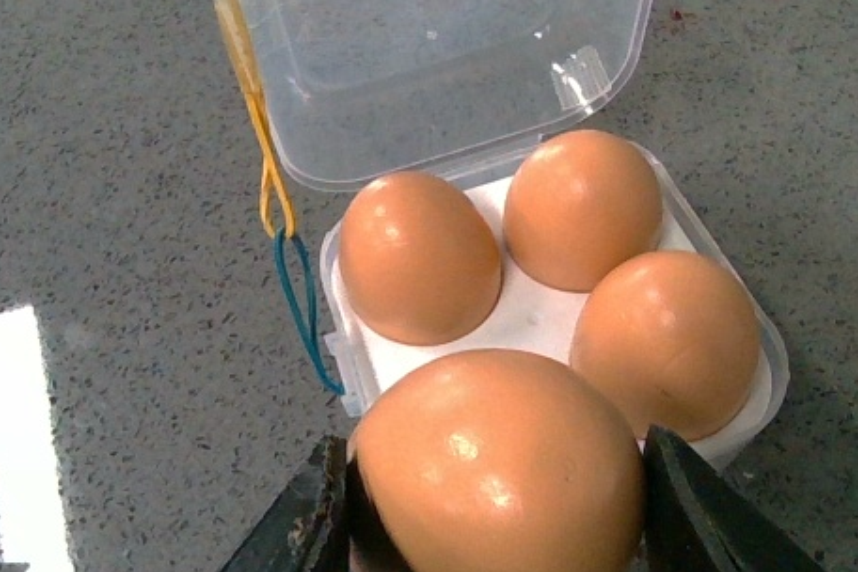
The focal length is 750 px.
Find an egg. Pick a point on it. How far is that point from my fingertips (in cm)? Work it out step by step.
Where the fingertips would meet: at (476, 460), depth ~ 10.0 cm
Egg: at (586, 198), depth ~ 18.7 cm
Forward = object depth - fingertip depth = 18.7 - 10.0 = 8.7 cm
Right of the fingertips ~ 3.4 cm
Down from the fingertips ~ -4.6 cm
Total distance = sqrt(forward**2 + right**2 + down**2) = sqrt(8.7**2 + 3.4**2 + (-4.6)**2) = 10.4 cm
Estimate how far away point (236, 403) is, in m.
0.23
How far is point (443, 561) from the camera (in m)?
0.09
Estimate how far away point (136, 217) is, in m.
0.28
